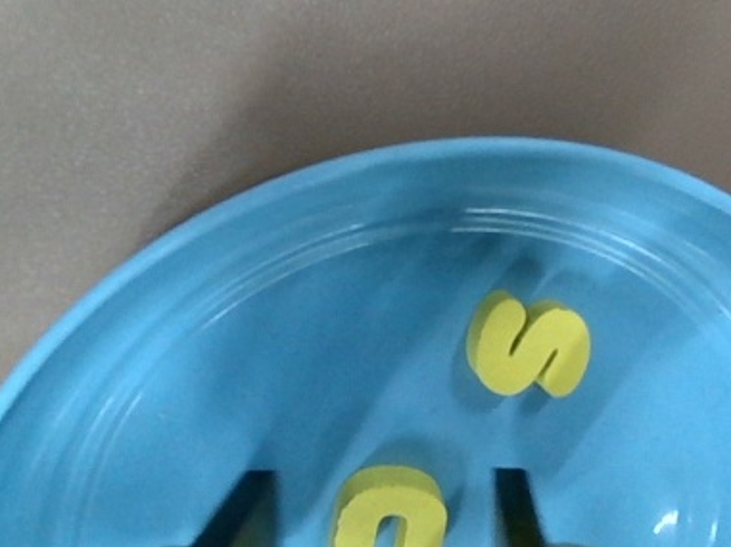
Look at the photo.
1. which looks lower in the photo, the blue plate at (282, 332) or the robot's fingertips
the robot's fingertips
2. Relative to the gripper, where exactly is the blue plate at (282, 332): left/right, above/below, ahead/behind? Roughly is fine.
left: 18mm, up: 43mm and back: 16mm
